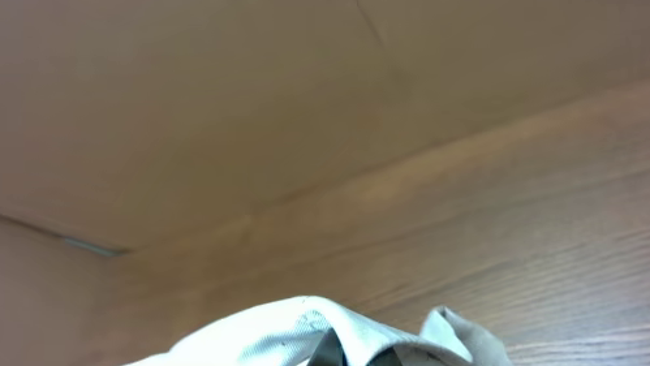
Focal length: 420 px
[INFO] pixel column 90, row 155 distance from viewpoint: 78.3 cm.
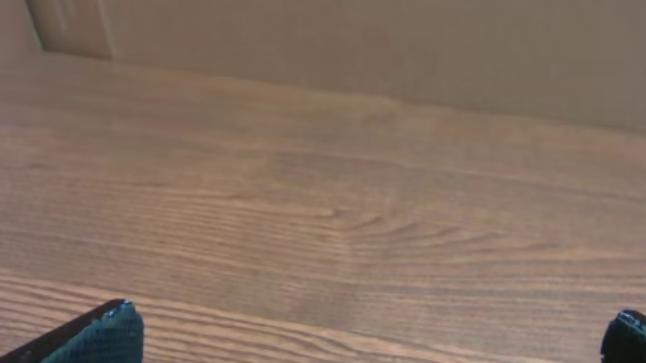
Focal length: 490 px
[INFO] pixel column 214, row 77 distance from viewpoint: 64.6 cm.
